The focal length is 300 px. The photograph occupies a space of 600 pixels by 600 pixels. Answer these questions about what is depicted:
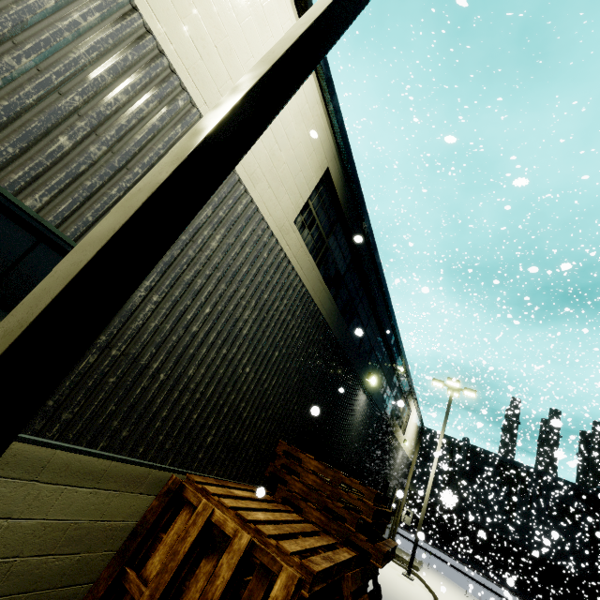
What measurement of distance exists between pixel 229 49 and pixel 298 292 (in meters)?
3.56

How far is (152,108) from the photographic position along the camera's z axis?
9.56ft

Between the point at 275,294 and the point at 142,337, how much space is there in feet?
7.36

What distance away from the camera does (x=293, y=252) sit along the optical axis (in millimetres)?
5246

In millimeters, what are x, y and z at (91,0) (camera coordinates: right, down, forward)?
(-1668, -2395, 2398)

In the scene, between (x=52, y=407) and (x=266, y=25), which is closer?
(x=52, y=407)

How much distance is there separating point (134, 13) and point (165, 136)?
37.9 inches

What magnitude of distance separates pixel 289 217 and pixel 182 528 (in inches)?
175

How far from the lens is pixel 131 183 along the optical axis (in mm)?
2873

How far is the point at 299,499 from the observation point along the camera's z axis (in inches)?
201

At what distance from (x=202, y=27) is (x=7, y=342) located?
12.6 feet

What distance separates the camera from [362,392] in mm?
9586

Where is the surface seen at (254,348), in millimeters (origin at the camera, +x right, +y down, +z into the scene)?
(-727, 772, 4797)

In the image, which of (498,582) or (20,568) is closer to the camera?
(20,568)

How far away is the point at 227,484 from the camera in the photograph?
4473 millimetres

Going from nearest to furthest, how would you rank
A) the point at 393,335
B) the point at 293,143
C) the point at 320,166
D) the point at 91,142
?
the point at 91,142, the point at 293,143, the point at 320,166, the point at 393,335

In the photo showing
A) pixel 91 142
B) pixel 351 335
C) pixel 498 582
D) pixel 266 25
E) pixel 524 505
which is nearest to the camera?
pixel 91 142

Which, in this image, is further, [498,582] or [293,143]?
[498,582]

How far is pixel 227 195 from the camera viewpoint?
3.84m

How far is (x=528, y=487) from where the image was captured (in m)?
45.8

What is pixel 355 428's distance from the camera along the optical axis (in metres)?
9.66

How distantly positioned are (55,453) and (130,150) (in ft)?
9.41

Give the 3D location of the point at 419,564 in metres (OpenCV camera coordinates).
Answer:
(6.77, 15.01, 17.00)
